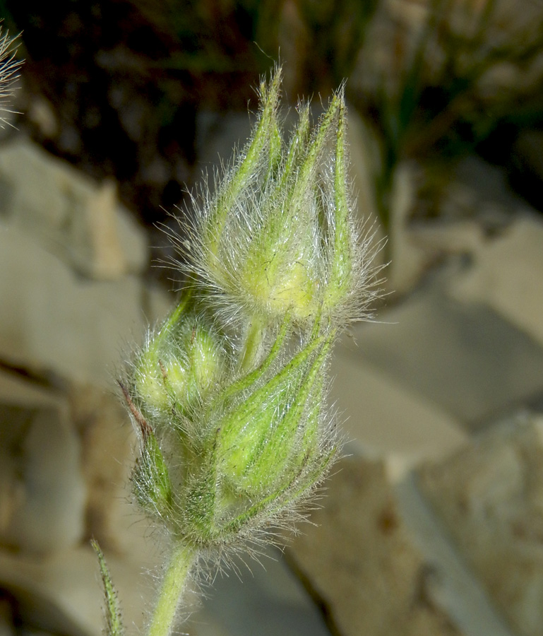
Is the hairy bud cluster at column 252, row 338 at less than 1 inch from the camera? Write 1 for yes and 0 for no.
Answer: 0
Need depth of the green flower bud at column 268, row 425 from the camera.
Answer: 2.4 inches.
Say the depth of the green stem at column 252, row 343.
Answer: 2.6 inches.
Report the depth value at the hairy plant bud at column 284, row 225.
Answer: 2.5 inches.
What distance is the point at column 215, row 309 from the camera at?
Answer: 2.6 inches.
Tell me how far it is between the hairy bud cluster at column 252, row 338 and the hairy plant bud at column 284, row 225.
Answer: 0.3 inches.
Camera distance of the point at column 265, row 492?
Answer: 2.4 inches.
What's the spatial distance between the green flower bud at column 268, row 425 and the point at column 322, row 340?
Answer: 0.2 inches.
